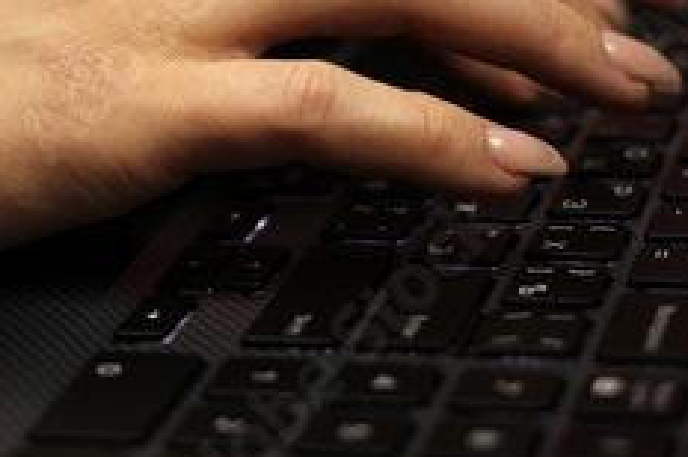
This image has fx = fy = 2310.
Checking: how far is the keyboard key at (117,399) from my camera right now? Tell me briefly.
=> The keyboard key at (117,399) sits about 36.5 cm away.
